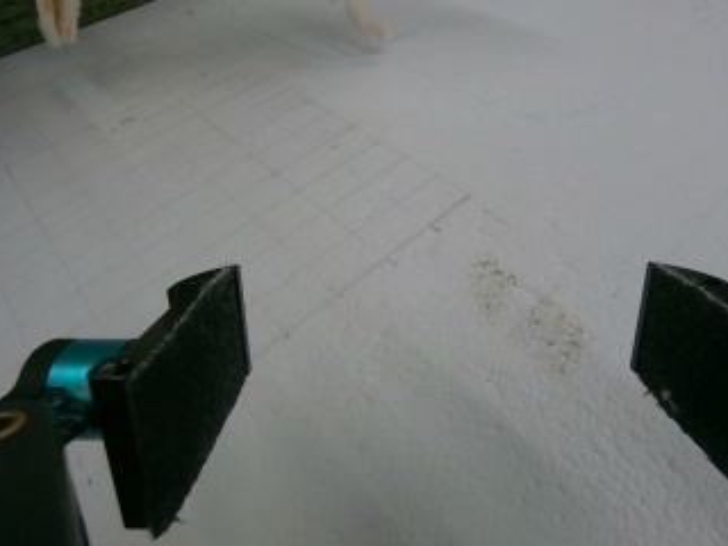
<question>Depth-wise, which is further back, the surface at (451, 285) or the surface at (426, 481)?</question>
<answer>the surface at (451, 285)</answer>
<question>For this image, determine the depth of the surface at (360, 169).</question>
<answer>roughly 22.8 centimeters</answer>
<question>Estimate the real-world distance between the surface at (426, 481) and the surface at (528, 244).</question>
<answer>roughly 9.6 centimeters</answer>
